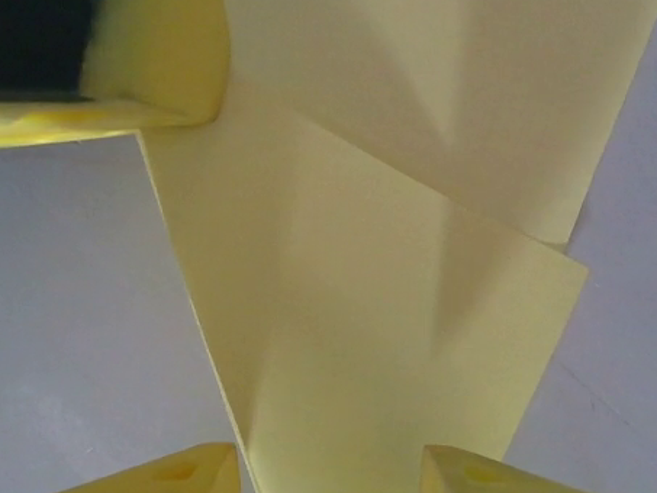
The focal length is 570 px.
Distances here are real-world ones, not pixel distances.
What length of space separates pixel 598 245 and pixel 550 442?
0.039 m

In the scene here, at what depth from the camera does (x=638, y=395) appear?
106 millimetres

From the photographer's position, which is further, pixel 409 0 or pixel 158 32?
pixel 409 0

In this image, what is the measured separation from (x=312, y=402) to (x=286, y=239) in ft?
0.106

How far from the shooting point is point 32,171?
12.1cm

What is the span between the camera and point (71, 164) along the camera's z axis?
0.395ft

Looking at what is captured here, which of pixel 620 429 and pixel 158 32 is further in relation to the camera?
pixel 620 429

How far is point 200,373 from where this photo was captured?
113 mm

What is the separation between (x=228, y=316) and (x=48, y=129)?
5.6cm

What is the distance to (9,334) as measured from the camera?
11.7 cm

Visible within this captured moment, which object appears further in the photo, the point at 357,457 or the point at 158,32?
the point at 357,457

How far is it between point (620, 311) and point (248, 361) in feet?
0.236

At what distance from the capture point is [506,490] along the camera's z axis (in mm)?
73

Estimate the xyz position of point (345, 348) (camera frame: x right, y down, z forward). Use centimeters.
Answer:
(0.3, 2.0, 11.1)

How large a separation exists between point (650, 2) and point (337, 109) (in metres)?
0.066

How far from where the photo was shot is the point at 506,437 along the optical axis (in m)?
0.107

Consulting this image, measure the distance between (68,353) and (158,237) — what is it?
0.099 ft

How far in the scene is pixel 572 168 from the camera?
0.112 meters

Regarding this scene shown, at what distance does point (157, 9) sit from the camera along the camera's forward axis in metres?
0.063

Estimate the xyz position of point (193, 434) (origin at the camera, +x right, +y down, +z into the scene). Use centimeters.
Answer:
(-2.7, 3.7, 11.1)

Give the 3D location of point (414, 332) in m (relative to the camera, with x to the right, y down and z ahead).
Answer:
(0.016, 0.017, 0.110)
